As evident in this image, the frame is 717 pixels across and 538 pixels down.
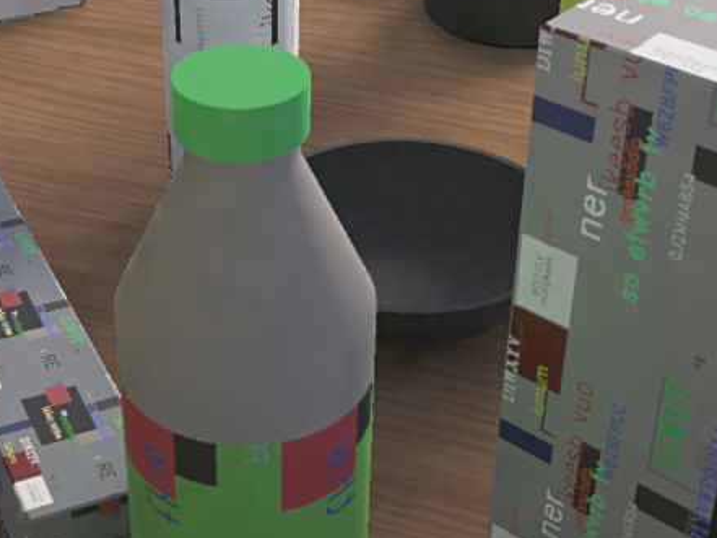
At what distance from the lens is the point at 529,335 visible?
41.7 centimetres

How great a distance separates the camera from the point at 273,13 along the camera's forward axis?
21.84 inches

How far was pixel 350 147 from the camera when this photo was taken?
0.61m

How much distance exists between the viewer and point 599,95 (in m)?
0.37

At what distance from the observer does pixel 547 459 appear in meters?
0.43

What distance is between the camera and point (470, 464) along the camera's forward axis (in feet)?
1.67

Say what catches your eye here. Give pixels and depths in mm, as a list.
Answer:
- bottle (246, 371): 327 mm
- box (41, 416): 444 mm
